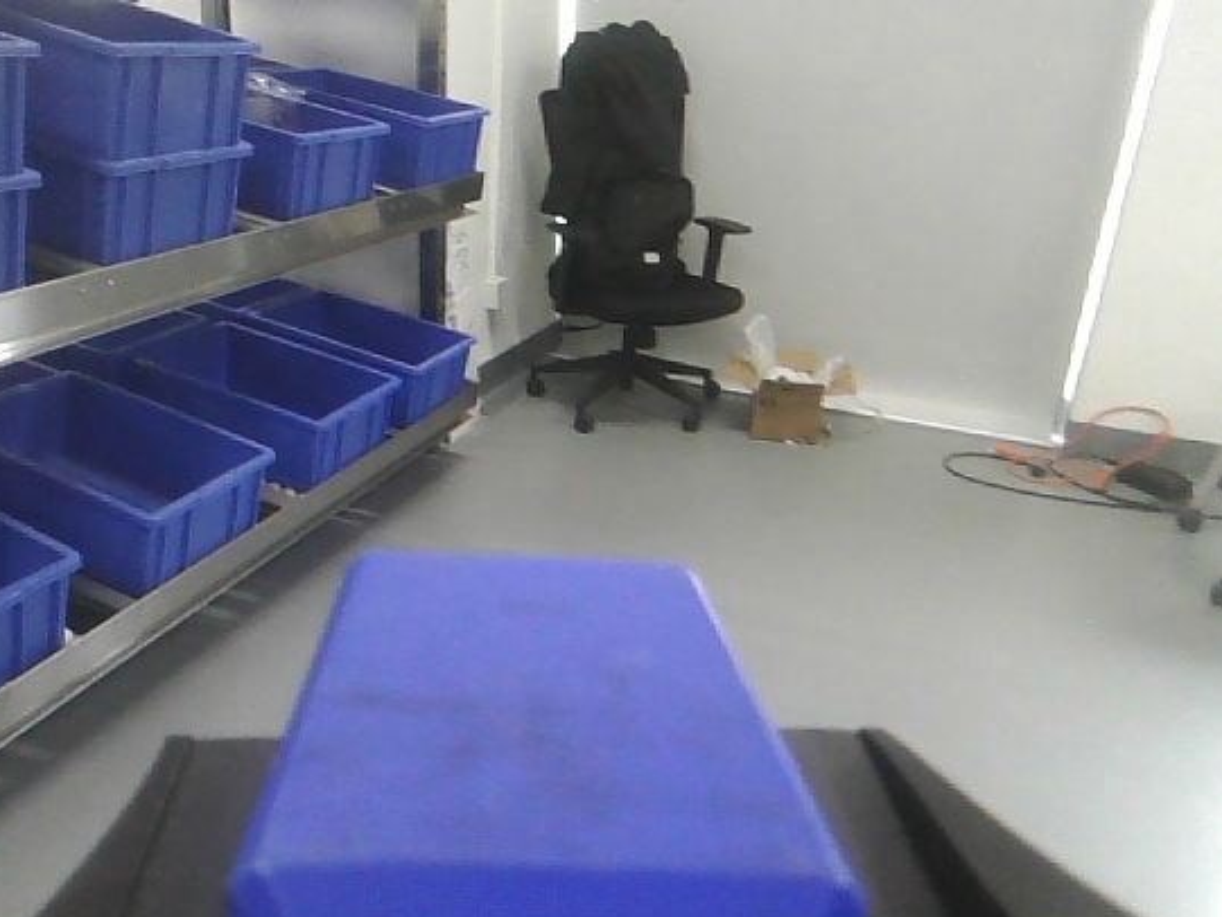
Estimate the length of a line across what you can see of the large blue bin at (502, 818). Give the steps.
Actual span ~ 3.8 cm
Endpoints: (256, 818), (821, 818)
Apparent span = 821 - 256 = 565 px
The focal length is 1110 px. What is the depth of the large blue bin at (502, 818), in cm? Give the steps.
Depth = focal length * actual span / apparent span = 1110 * 3.8 / 565 = 7.5 cm
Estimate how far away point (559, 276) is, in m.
3.317
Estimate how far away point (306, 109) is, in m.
2.177
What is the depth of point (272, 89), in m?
2.209
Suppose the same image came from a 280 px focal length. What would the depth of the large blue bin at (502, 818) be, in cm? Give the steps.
Depth = focal length * actual span / apparent span = 280 * 3.8 / 565 = 1.9 cm
